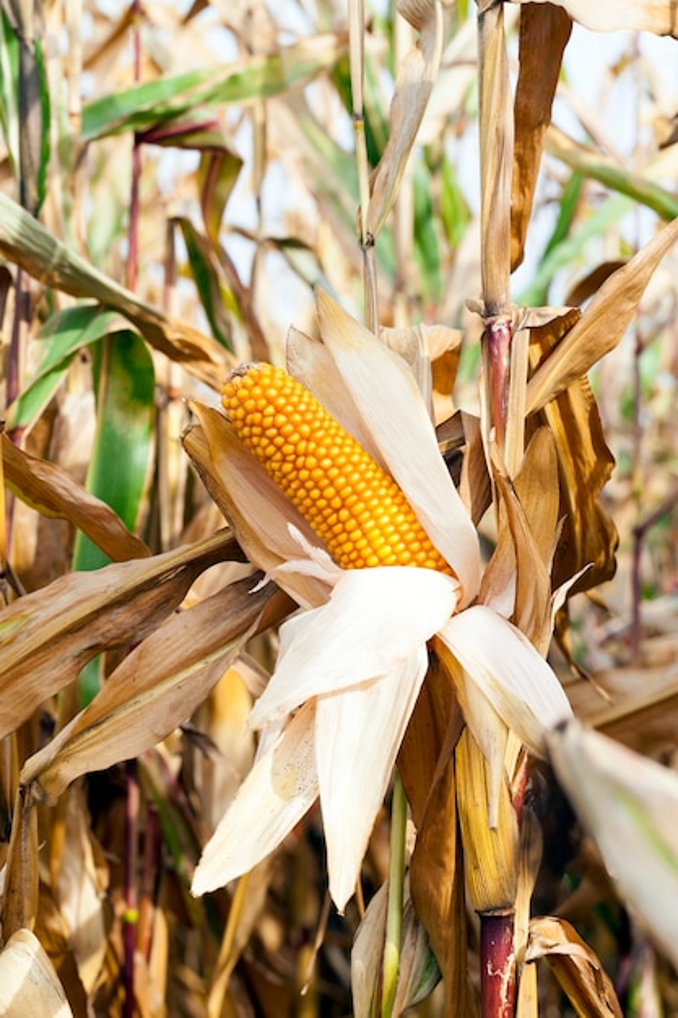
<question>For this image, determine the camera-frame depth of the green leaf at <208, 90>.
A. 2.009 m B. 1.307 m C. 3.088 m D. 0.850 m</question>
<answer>B.</answer>
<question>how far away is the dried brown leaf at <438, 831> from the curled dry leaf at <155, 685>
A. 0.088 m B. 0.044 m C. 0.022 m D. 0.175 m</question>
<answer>D.</answer>
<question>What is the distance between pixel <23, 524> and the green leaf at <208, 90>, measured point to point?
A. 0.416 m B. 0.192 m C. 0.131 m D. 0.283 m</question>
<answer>A.</answer>
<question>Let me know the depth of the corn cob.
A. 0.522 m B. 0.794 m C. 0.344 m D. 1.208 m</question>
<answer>B.</answer>
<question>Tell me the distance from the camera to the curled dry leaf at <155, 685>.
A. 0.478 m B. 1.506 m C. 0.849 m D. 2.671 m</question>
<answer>C.</answer>
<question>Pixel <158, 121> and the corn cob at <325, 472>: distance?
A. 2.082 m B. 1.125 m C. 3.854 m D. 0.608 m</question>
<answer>D.</answer>
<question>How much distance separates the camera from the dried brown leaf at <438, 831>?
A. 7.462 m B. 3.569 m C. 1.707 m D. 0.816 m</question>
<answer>D.</answer>
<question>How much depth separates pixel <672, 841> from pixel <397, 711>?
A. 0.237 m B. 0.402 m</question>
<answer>A.</answer>
